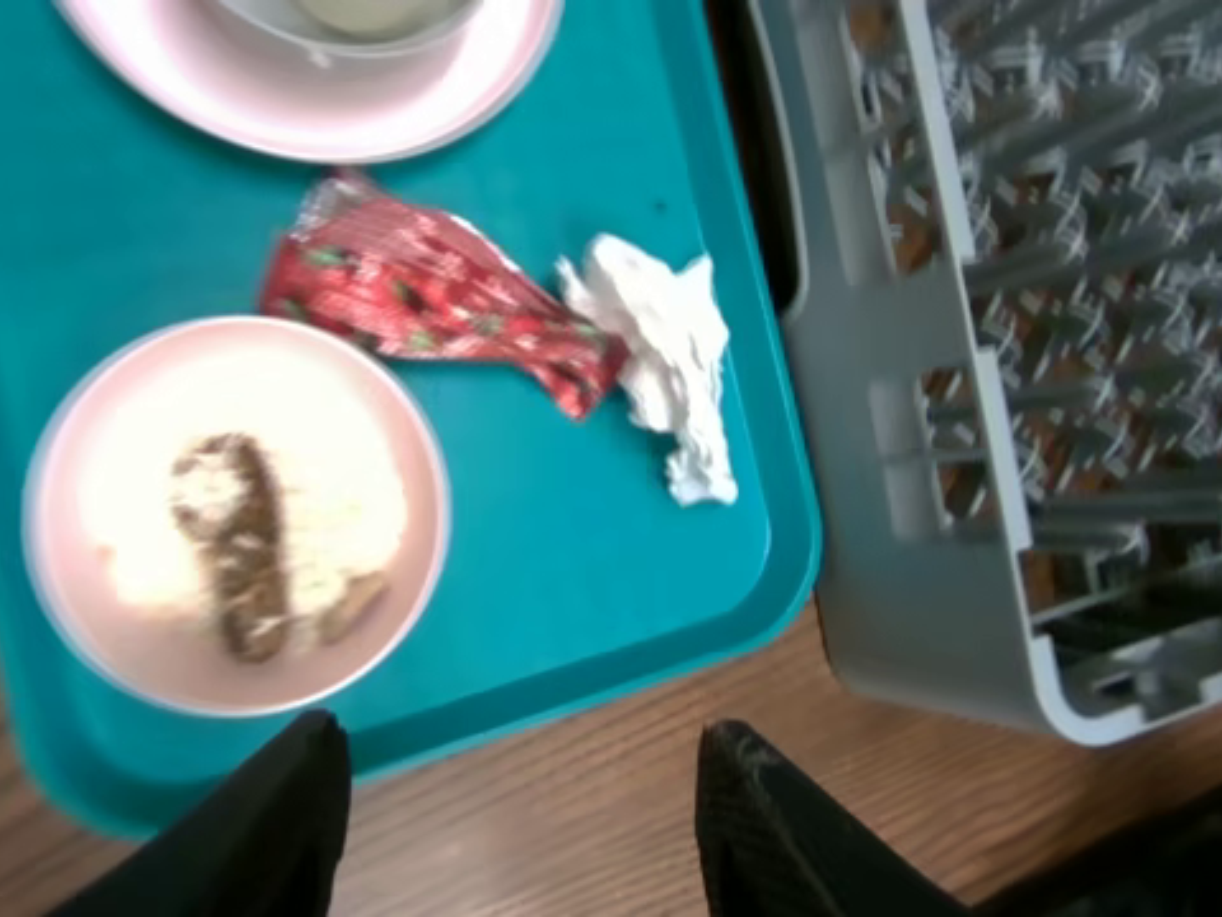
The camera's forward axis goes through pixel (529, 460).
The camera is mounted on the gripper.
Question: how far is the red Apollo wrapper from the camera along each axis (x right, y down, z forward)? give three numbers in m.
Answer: (-0.048, -0.064, 0.286)

